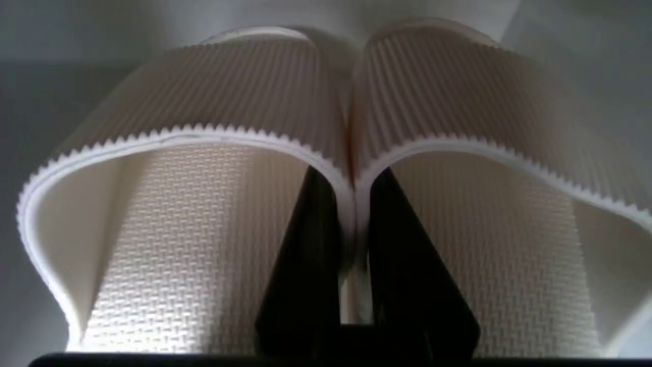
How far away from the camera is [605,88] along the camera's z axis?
0.863 ft

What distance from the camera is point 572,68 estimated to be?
0.271 m

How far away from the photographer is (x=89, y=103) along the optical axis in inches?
9.66

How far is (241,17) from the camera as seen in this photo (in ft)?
0.740

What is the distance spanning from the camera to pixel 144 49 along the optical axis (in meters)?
0.227
